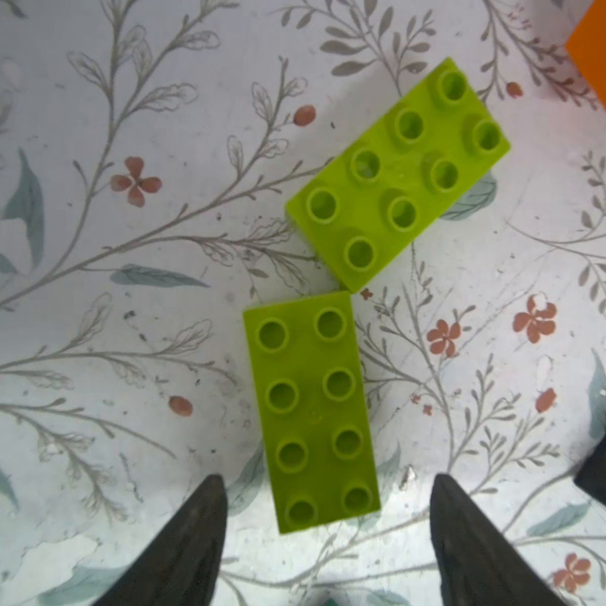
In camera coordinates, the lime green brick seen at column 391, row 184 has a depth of 9.5cm.
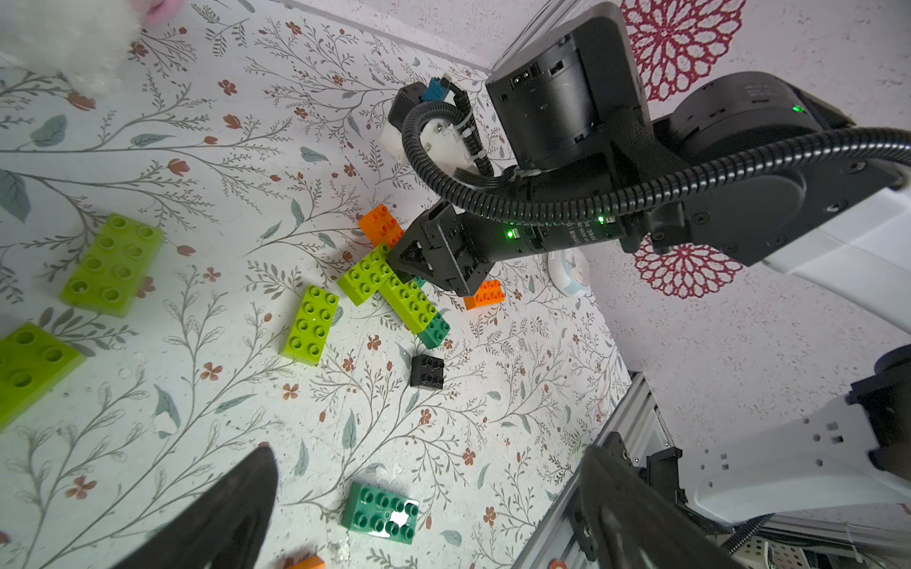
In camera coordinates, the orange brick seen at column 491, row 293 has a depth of 46.0cm.
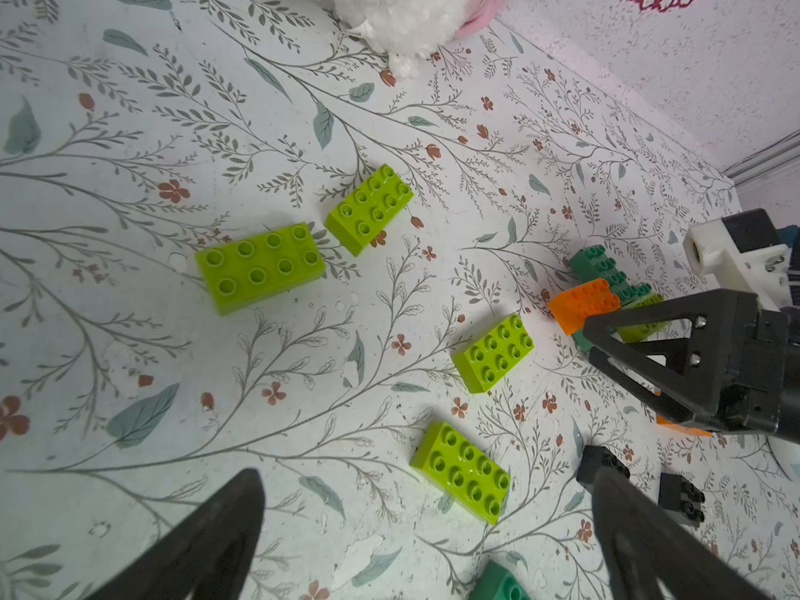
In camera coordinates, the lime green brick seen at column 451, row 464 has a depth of 21.7cm.
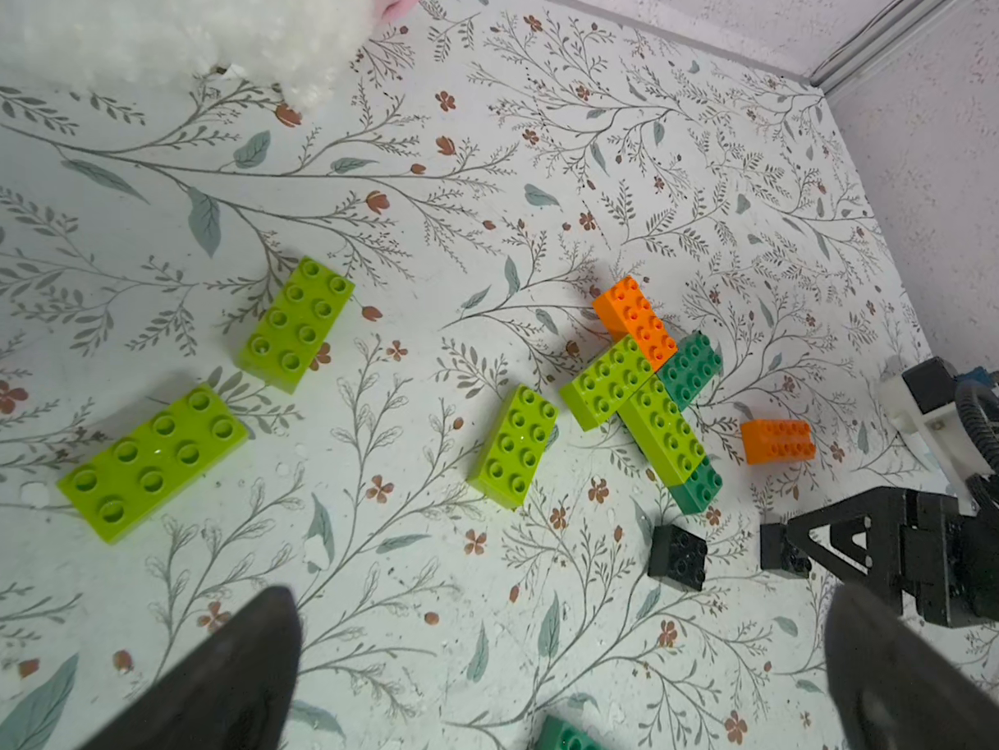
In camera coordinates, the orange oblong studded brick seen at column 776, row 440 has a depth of 45.9cm.
